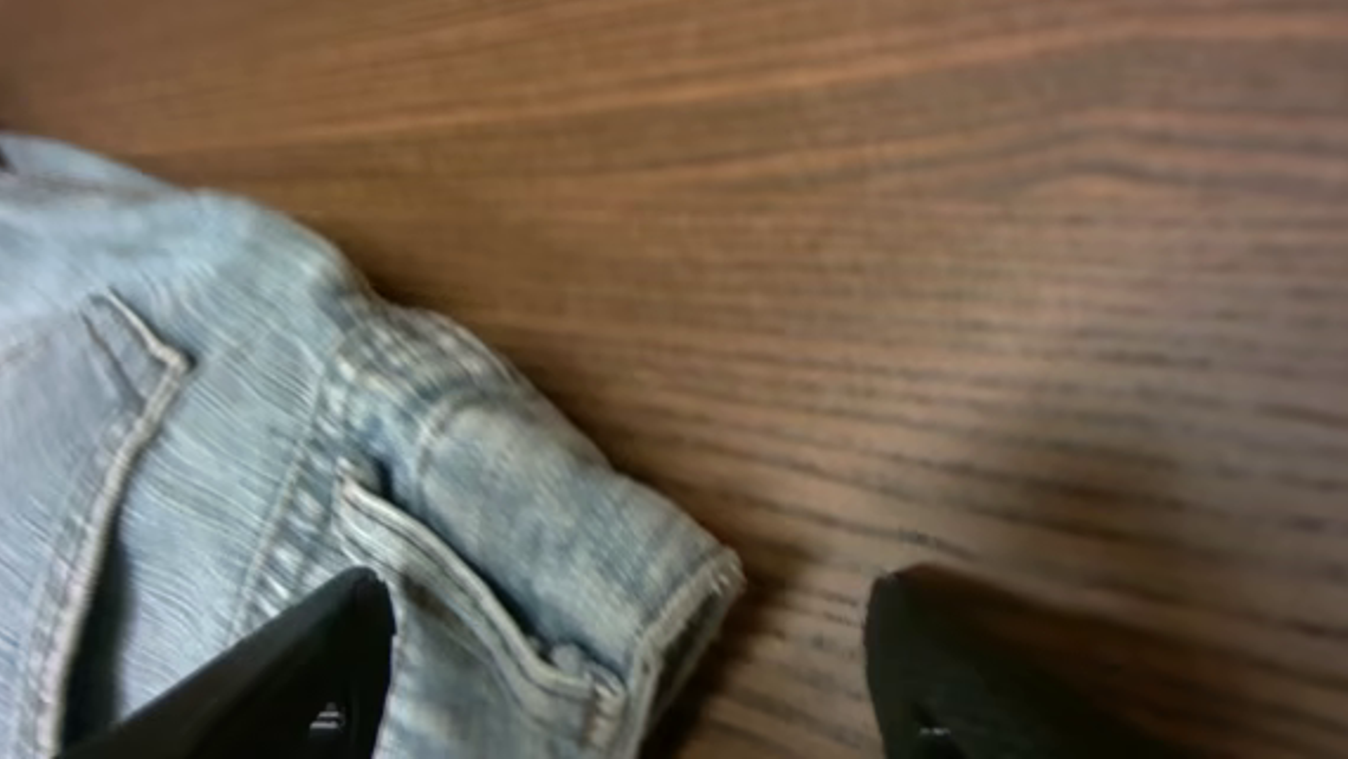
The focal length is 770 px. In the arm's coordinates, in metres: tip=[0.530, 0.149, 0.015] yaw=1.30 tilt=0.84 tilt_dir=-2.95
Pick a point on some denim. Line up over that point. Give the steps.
Denim: at (185, 429)
Going straight down, the gripper lands at: (625, 611)
Gap right in the picture ≈ -0.080 m
Gap up in the picture ≈ 0.027 m
Picture right, in the arm's axes = (cos(yaw), sin(yaw)) = (cos(1.30), sin(1.30)) = (0.267, 0.964)
Picture up, in the arm's axes = (-sin(yaw), cos(yaw)) = (-0.964, 0.267)
Move = gap right * picture right + gap up * picture up = -0.080 * (0.267, 0.964) + 0.027 * (-0.964, 0.267) = (-0.047, -0.070) m
Target = tip + move = (0.530, 0.149) + (-0.047, -0.070) = (0.483, 0.079) m
Distance to move = sqrt((-0.047)^2 + (-0.070)^2) = 0.084 m
Lined up before the move (within 0.02 m)? 0.084 >= 0.02, so no
